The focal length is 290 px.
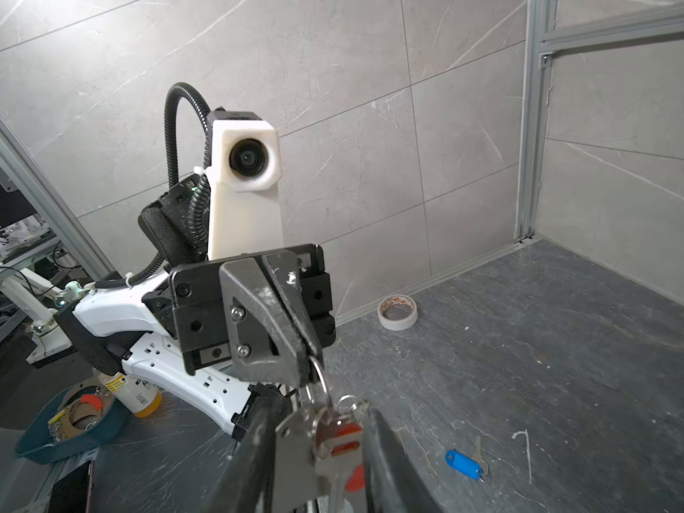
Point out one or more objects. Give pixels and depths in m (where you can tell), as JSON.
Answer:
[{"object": "table", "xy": [549, 355], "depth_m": 0.546}, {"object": "keyring", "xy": [317, 381]}]

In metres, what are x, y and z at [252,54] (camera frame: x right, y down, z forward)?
(-0.166, -0.348, 0.516)

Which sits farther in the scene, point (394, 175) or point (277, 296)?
point (394, 175)

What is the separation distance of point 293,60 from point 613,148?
0.644 meters

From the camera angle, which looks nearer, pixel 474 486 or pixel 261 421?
pixel 261 421

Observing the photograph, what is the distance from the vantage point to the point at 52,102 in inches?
17.94

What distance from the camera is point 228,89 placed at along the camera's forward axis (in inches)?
20.73

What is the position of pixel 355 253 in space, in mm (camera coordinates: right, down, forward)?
(31, -7, 758)

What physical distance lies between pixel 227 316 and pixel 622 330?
0.688 m

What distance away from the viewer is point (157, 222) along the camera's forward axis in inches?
8.50

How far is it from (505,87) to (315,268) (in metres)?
0.721

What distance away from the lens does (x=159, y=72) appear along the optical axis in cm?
48.5

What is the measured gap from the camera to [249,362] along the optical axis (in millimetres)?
156

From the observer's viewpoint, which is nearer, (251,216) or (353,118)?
(251,216)

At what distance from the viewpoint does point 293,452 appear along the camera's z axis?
0.330 feet

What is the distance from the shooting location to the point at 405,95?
2.069 feet

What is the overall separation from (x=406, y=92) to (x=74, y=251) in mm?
756

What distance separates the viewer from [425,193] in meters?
0.745
